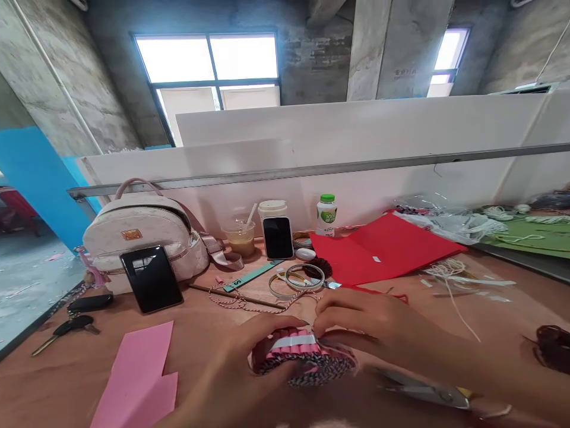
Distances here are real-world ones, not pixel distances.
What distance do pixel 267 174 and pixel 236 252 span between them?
1.009 feet

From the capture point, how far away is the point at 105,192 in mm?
459

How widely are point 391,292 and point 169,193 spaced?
26.02 inches

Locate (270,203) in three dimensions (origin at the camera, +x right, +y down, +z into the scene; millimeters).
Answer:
(-44, -38, 510)

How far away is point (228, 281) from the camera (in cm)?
43.6

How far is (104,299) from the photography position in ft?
1.24

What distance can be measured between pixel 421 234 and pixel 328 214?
25.8 centimetres

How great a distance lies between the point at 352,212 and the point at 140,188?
2.309ft

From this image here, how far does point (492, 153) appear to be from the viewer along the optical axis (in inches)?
27.08

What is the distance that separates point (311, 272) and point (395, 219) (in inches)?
14.83

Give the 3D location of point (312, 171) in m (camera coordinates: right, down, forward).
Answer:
(0.075, -0.159, 0.545)

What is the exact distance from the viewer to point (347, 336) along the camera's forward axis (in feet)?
0.68

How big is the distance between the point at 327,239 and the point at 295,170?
290mm

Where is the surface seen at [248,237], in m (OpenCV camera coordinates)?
(-0.107, 0.087, 0.520)

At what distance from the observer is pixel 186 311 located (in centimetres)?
35.1

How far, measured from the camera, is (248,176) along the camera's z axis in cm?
51.9

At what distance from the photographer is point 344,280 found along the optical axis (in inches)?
17.34

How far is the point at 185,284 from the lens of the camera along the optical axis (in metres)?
0.42
